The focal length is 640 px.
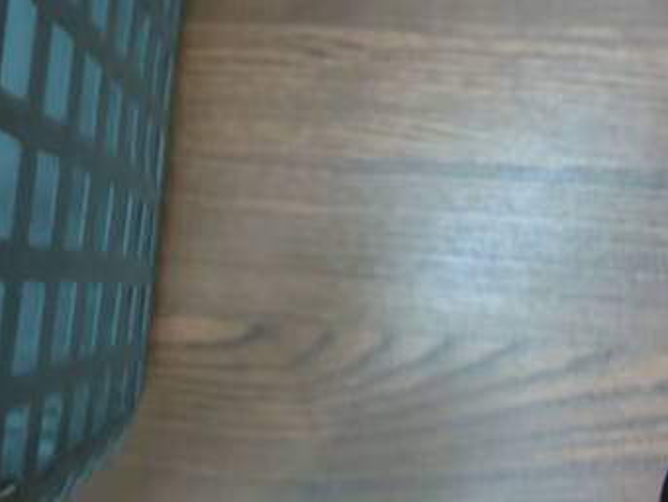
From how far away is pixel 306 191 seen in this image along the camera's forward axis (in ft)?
1.086

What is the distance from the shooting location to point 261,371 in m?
0.326

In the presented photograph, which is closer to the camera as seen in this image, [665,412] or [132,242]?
[132,242]

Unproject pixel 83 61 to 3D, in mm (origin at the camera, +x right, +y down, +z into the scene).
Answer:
(-84, -63, 211)

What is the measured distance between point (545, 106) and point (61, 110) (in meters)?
0.233

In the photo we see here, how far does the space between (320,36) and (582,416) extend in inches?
9.24

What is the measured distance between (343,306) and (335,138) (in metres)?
0.087

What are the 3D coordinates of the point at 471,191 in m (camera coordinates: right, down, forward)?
(0.069, -0.030, 0.325)

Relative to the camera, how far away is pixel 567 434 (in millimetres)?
314

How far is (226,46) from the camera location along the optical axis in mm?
341

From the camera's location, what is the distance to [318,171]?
0.331 metres

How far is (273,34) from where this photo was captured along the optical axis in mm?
339

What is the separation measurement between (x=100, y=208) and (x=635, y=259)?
0.250m

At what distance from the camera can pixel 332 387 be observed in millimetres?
323

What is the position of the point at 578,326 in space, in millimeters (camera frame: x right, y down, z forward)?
(121, 37, 317)

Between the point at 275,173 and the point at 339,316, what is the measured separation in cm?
8.2

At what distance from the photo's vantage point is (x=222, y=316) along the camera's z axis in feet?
1.079

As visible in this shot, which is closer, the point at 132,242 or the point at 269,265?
the point at 132,242

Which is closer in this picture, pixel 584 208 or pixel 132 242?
pixel 132 242

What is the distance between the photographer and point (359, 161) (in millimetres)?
330

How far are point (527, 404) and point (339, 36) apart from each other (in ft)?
0.694
